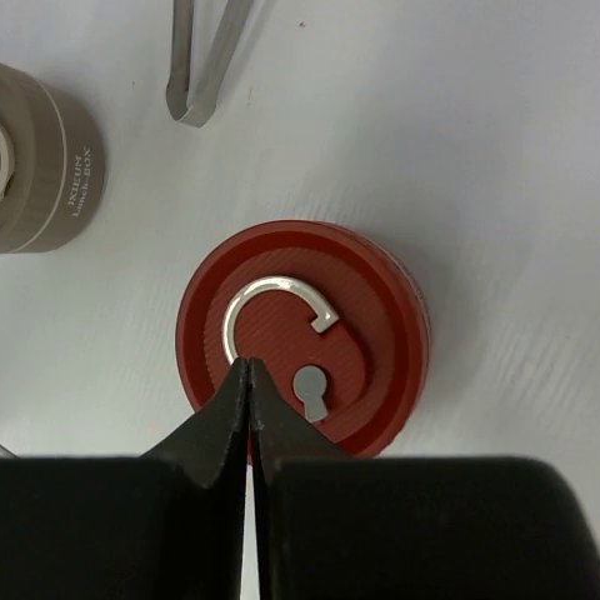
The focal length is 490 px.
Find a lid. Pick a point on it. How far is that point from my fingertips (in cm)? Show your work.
Where the fingertips would meet: at (246, 369), depth: about 14.9 cm
Lid: at (343, 311), depth: about 20.9 cm
Forward = object depth - fingertip depth = 20.9 - 14.9 = 6.0 cm
Right of the fingertips: about 4.0 cm
Down from the fingertips: about -1.6 cm
Distance = sqrt(forward^2 + right^2 + down^2) = sqrt(6.0^2 + 4.0^2 + (-1.6)^2) = 7.4 cm
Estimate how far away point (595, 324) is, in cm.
22.0
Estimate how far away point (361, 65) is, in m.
0.254
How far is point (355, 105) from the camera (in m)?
0.257
